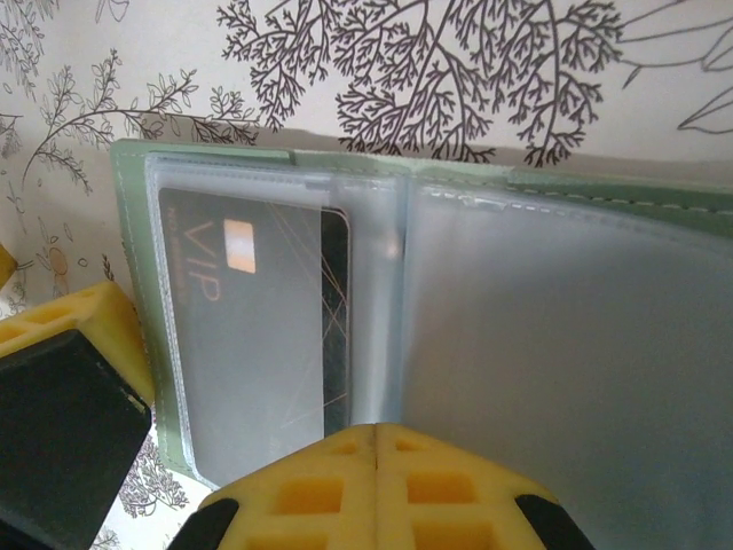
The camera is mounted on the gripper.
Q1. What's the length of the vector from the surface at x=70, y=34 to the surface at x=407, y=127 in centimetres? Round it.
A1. That's roughly 11 cm.

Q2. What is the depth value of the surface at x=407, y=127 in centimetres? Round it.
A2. That's 8 cm.

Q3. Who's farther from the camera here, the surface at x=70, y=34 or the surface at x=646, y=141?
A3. The surface at x=70, y=34 is the more distant one.

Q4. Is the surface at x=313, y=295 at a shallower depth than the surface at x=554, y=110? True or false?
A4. false

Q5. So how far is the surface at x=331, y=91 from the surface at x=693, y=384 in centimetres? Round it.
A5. ~8 cm

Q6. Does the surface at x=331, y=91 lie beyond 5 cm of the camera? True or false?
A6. true

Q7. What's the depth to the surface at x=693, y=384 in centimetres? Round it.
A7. Maybe 6 cm.

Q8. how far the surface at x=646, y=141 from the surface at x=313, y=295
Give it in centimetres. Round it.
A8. Straight line: 6 cm.

